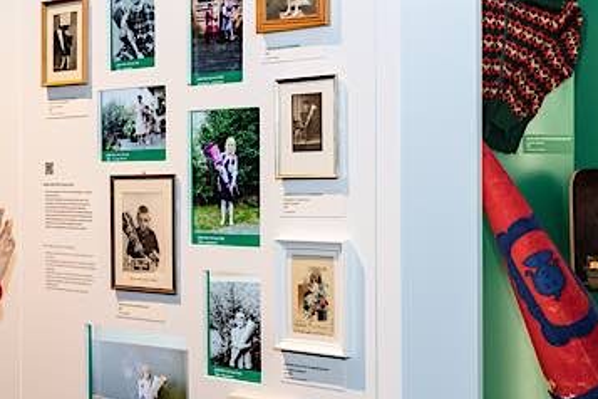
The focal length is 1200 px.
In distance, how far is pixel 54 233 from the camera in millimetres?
2959

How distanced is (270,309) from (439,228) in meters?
0.40

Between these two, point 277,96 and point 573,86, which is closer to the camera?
point 277,96

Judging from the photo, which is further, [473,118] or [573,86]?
[573,86]

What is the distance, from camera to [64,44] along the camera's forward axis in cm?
290

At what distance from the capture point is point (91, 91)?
2853 mm

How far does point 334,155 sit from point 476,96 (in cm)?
31

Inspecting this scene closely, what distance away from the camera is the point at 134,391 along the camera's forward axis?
2.75 m

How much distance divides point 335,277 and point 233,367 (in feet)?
1.22

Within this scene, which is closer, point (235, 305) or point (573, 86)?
point (235, 305)

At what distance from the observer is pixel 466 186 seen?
237 cm

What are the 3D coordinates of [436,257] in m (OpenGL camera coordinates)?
(0.26, -0.11, -2.31)

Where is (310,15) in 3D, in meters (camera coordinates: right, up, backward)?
(0.02, 0.36, -2.37)

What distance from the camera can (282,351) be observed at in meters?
2.45

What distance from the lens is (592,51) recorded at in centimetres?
304

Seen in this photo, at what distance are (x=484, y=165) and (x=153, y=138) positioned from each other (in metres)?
0.73

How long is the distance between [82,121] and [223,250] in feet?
1.84

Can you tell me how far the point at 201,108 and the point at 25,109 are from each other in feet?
2.16

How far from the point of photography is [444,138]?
233cm

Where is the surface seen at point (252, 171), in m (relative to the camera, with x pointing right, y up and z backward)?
(-0.10, 0.06, -2.51)

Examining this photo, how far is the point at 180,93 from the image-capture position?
264cm
